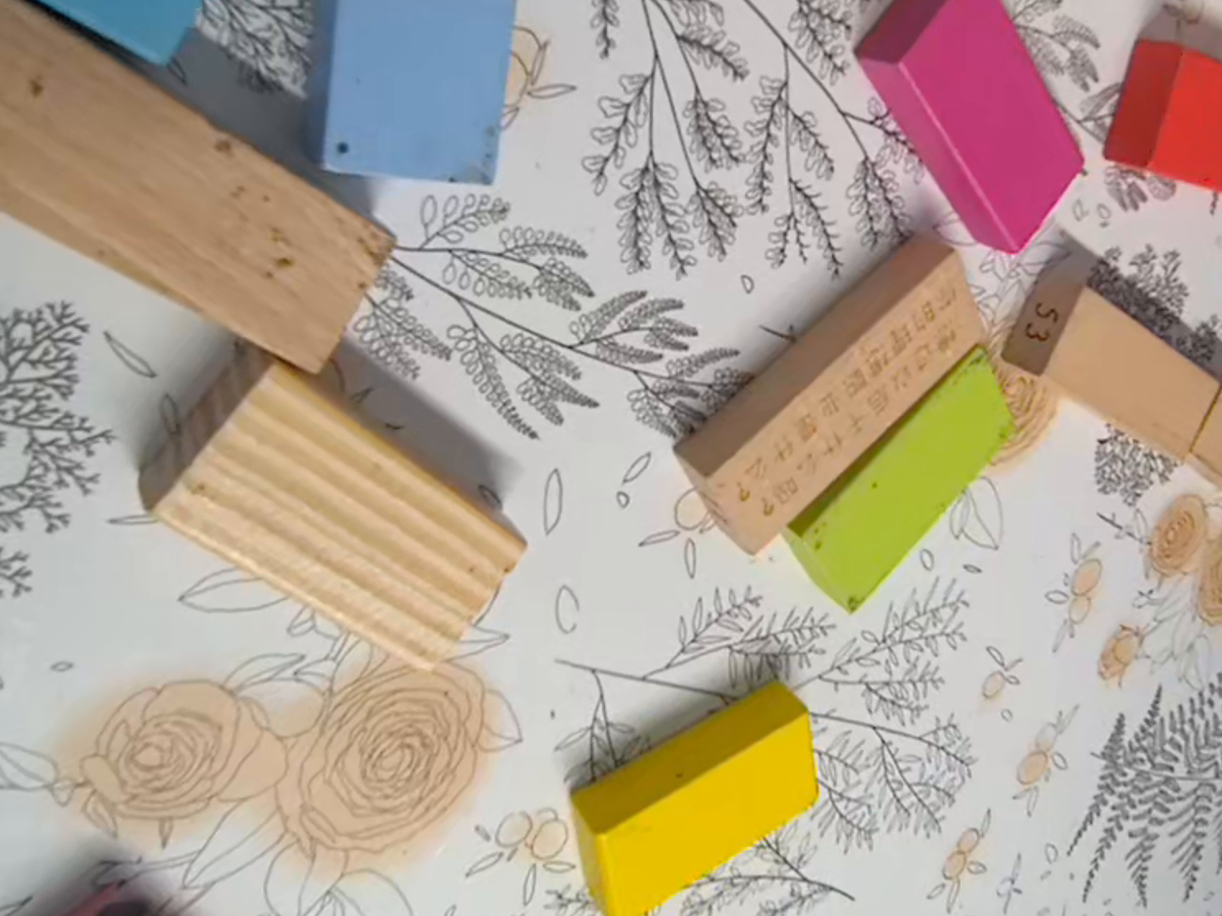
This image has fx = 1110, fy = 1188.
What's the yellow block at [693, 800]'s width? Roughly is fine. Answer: 3 cm
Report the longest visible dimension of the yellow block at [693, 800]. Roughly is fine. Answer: 6 cm
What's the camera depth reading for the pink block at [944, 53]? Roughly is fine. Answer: 23 cm
